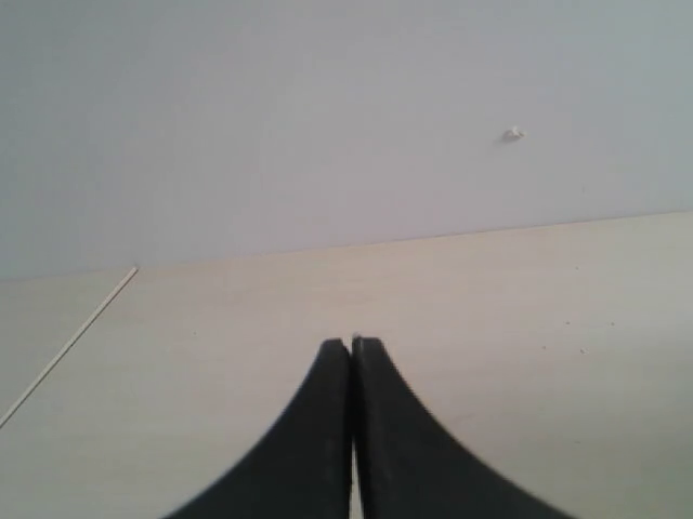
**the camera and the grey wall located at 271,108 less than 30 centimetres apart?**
no

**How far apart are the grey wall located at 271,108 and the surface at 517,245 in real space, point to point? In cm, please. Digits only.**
32.3

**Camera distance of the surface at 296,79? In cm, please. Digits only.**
58.1

